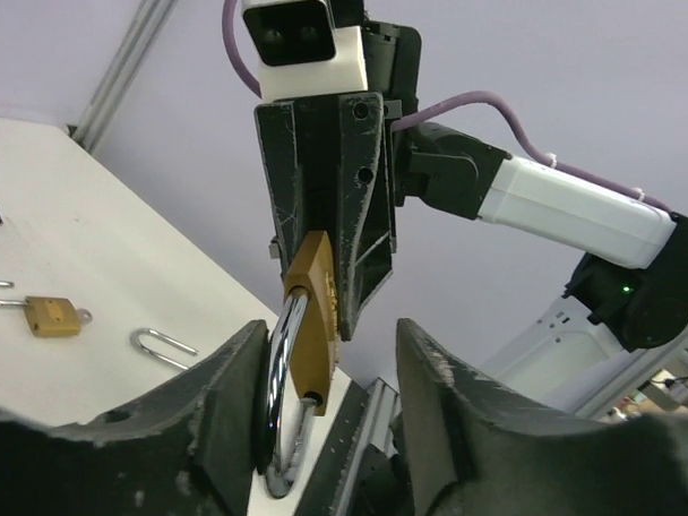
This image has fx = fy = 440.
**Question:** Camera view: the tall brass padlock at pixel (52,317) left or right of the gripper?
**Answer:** Left, judging by the image.

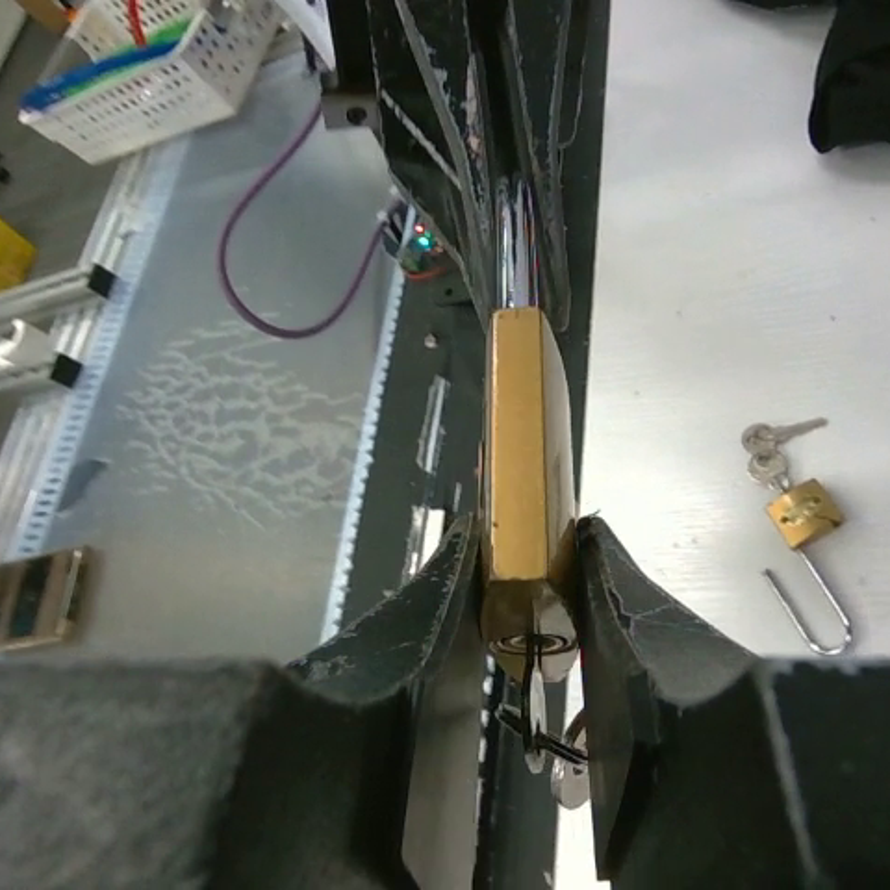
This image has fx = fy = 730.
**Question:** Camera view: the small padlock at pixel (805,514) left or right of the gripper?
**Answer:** Right, judging by the image.

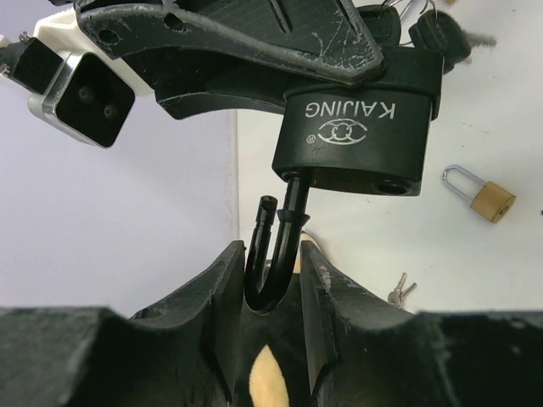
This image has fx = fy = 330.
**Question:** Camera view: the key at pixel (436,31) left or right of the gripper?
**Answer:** Right, judging by the image.

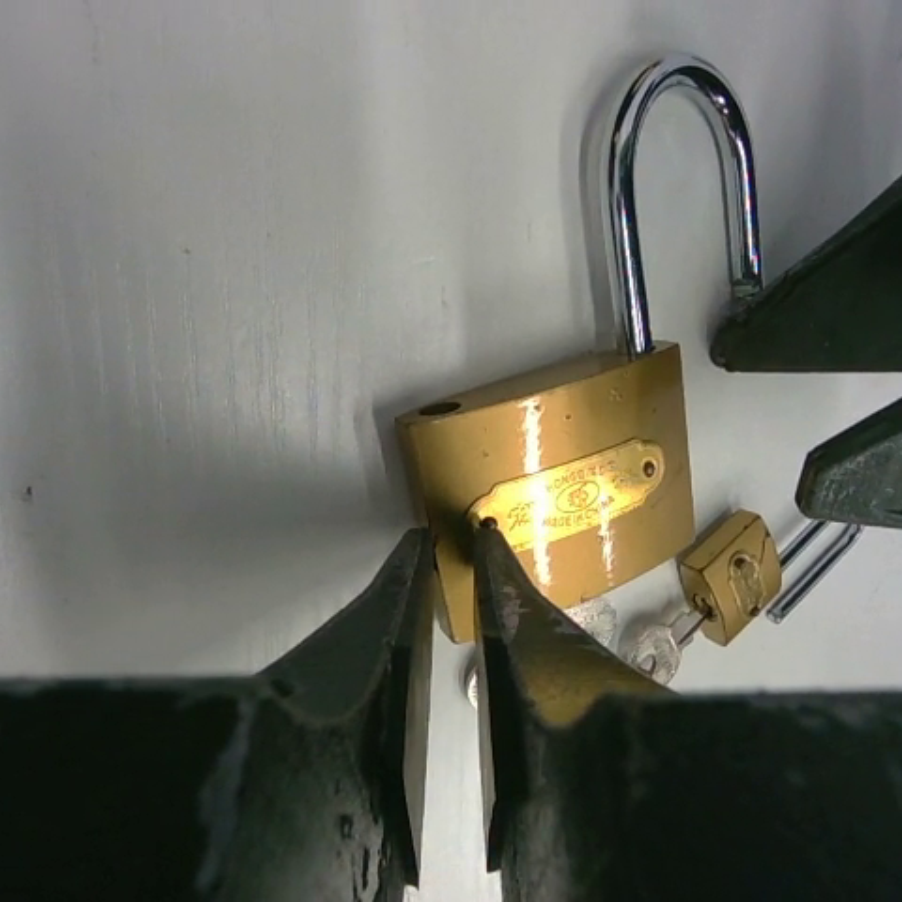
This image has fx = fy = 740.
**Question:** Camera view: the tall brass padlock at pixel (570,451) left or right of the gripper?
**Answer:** Right, judging by the image.

